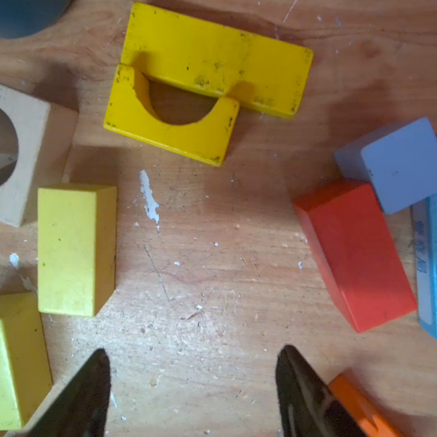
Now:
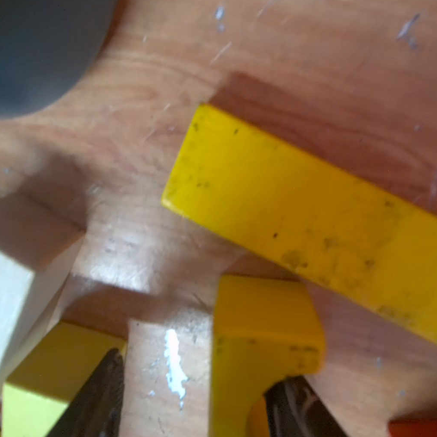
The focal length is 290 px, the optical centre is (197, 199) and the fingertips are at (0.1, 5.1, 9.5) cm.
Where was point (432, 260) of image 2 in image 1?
[273, 62]
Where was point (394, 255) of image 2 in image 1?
[253, 64]
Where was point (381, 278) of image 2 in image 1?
[250, 80]
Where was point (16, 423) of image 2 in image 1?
[47, 216]
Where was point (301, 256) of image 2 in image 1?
[204, 77]
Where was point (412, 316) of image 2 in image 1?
[273, 99]
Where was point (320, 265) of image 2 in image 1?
[216, 80]
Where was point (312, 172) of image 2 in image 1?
[199, 25]
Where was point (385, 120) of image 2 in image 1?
[241, 3]
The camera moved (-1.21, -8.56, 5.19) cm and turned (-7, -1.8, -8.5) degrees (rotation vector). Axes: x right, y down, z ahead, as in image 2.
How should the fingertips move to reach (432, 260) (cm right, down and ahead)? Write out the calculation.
Same point in image 1: (273, 62)
Lens distortion: small, but non-square pixels can throw off triangulation
Depth ≈ 7.6 cm
Right of the camera = (x - centre x) × depth / focal length = (432 - 197) × 7.6 / 290 = 6.2 cm
Down from the camera = (y - centre y) × depth / focal length = (260 - 199) × 7.6 / 290 = 1.6 cm
Offset = (right, down, depth) - fingertips = (6.2, 1.6, 7.6) - (0.1, 5.1, 9.5) = (6.1, -3.5, -1.9) cm
Would the fingertips close on that exact spot? no
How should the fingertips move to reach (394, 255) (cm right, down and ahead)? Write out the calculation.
Same point in image 1: (253, 64)
Lens distortion: small, but non-square pixels can throw off triangulation
Depth ≈ 7.7 cm
Right of the camera = (x - centre x) × depth / focal length = (394 - 197) × 7.7 / 290 = 5.2 cm
Down from the camera = (y - centre y) × depth / focal length = (255 - 199) × 7.7 / 290 = 1.5 cm
Offset = (right, down, depth) - fingertips = (5.2, 1.5, 7.7) - (0.1, 5.1, 9.5) = (5.1, -3.6, -1.8) cm
Would the fingertips close on that exact spot? no
